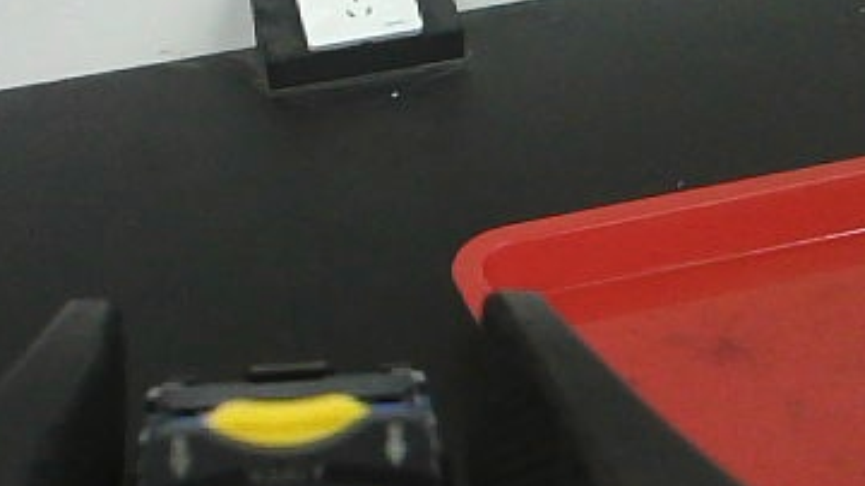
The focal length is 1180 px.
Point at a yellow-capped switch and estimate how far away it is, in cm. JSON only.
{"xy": [294, 422], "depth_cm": 10.5}
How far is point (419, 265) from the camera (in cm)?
63.4
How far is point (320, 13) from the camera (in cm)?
87.0
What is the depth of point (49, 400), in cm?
9.2
